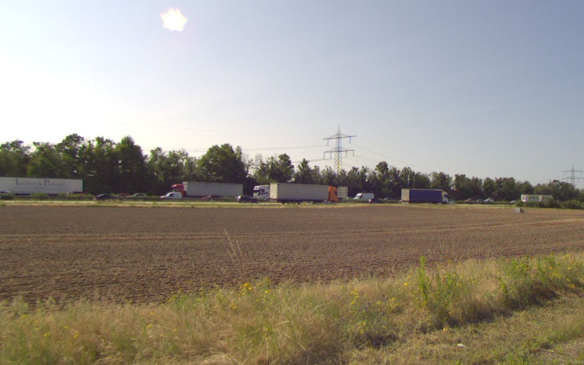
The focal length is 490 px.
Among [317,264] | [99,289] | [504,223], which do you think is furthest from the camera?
[504,223]

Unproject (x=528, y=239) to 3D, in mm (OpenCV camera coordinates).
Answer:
(14205, 3280, 28652)

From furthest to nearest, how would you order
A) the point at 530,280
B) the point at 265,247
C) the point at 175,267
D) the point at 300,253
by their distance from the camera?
the point at 265,247 → the point at 300,253 → the point at 175,267 → the point at 530,280

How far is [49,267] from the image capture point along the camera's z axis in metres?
12.8

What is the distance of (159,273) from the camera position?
12.0 meters

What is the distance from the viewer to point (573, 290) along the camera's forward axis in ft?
27.3

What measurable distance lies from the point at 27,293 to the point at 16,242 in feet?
43.0

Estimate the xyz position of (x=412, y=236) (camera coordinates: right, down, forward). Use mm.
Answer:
(7401, 3192, 29667)

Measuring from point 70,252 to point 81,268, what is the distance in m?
4.18

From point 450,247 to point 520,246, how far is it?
4.36 m

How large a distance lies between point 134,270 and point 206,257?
148 inches

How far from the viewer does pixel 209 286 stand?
10368 mm

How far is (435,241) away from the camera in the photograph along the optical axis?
25937 millimetres

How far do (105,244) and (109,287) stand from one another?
34.3 feet

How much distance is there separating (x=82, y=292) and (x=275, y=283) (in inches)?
152

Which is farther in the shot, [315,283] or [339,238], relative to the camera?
[339,238]

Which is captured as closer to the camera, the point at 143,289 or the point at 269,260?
the point at 143,289

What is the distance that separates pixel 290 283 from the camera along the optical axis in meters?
11.1

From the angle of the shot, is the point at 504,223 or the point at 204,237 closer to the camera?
the point at 204,237

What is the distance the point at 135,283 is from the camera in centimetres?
1060

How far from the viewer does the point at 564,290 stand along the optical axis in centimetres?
820

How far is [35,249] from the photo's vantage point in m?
17.2

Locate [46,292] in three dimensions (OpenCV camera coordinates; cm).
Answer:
(-453, 197, 945)
